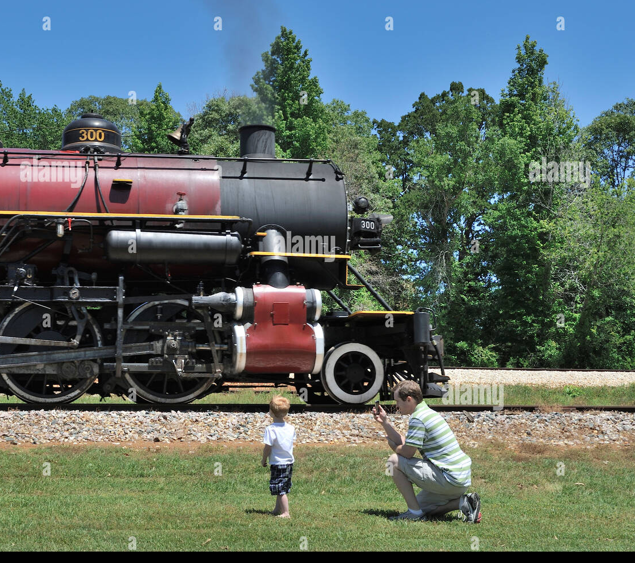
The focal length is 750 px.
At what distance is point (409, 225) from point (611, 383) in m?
16.4

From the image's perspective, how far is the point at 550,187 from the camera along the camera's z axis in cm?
3342

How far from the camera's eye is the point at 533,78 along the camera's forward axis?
3852cm

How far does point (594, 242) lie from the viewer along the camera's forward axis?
30372 mm

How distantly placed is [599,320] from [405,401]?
86.8 ft

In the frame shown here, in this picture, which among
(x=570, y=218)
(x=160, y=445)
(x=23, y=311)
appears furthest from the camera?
(x=570, y=218)

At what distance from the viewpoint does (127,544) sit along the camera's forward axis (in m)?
5.21

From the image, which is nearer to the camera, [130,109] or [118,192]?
[118,192]

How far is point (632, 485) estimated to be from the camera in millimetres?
8329

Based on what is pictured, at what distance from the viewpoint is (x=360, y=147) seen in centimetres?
4050

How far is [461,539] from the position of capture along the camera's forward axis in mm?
5600

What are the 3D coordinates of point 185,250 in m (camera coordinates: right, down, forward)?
(-2.10, -0.48, 11.86)

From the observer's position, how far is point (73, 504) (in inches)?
256

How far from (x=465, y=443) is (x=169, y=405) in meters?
4.86

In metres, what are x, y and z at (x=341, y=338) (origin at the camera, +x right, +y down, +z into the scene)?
(0.42, 0.98, 12.97)

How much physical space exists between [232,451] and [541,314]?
84.8 feet

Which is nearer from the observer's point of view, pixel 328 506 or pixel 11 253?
pixel 328 506

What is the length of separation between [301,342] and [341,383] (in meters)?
1.41

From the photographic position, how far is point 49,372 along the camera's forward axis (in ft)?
38.1

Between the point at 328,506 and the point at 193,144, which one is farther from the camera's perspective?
the point at 193,144

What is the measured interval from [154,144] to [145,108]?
42.0ft

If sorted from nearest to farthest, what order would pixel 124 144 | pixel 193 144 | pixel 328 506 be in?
1. pixel 328 506
2. pixel 193 144
3. pixel 124 144

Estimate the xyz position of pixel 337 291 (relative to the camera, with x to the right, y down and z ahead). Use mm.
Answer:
(829, 420, 31698)
